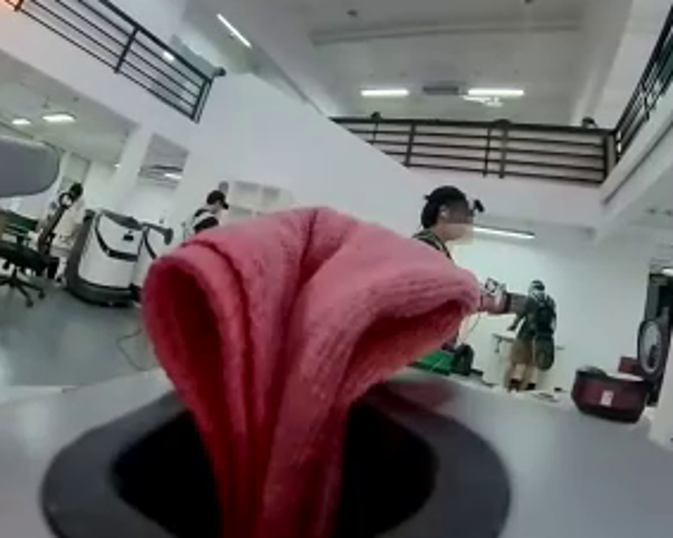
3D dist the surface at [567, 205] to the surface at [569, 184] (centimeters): 29.5
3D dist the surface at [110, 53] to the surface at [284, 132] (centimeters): 246.0
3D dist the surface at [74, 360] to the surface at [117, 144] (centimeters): 376.6
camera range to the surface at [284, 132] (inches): 167.7
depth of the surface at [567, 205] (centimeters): 435.4
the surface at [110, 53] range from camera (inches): 130.3
